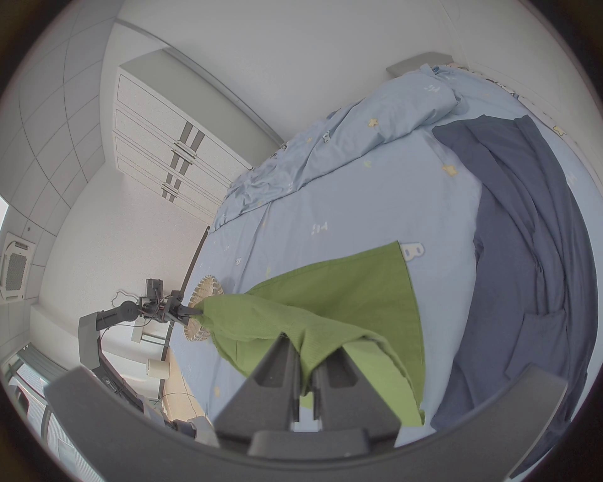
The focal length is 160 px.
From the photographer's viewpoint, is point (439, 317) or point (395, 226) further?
point (395, 226)

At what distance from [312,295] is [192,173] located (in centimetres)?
174.8

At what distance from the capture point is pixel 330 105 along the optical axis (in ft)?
3.636

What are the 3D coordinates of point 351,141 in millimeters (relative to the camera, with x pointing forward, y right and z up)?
(449, 162, 317)

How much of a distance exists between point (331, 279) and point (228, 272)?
51.6 centimetres

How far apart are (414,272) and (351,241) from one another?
143 millimetres

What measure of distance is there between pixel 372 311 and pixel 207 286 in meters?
0.700

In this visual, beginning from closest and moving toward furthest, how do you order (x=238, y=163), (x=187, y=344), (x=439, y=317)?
(x=439, y=317), (x=187, y=344), (x=238, y=163)

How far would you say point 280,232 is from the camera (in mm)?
536

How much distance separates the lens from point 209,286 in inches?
25.71

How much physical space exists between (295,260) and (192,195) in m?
1.976

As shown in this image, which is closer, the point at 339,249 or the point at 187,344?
the point at 339,249

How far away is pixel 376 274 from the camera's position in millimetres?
262

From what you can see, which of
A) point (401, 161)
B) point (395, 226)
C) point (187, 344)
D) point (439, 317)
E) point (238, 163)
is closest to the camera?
point (439, 317)

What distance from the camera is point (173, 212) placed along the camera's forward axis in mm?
2133

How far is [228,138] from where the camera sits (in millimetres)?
1101

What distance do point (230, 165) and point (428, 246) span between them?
1493 millimetres

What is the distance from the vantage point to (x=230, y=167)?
50.77 inches

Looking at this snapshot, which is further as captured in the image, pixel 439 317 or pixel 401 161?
pixel 401 161

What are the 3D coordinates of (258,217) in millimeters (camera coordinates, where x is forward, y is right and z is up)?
(719, -189, 112)

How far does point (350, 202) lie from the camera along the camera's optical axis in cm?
39.4

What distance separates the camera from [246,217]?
32.88 inches

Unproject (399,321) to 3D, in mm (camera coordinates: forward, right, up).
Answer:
(204, 146, -118)
